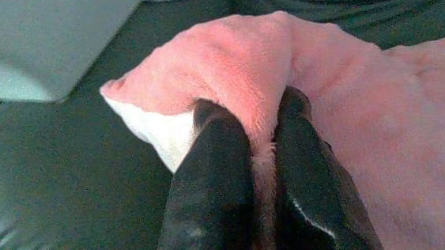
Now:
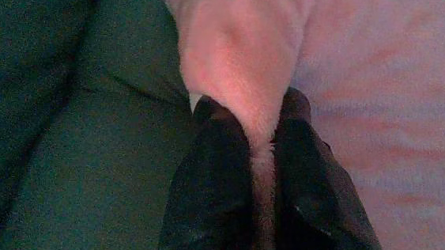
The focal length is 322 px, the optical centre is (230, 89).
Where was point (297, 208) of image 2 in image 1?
on the gripper
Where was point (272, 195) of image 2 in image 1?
on the gripper
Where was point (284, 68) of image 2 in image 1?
moved
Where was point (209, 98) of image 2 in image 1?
on the gripper
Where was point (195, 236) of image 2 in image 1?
on the gripper
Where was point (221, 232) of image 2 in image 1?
on the gripper
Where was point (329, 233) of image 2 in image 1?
on the gripper
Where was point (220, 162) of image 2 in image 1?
on the gripper
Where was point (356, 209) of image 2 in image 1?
on the gripper
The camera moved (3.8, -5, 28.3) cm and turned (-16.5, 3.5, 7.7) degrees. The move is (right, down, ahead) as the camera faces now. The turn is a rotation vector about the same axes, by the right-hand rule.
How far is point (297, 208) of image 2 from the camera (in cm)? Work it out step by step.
Same point in image 1: it moves with the camera, so can't triangulate
Depth by eye ~ 5.8 cm
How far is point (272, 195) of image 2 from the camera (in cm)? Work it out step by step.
Same point in image 1: it moves with the camera, so can't triangulate
Depth by eye ~ 6.9 cm
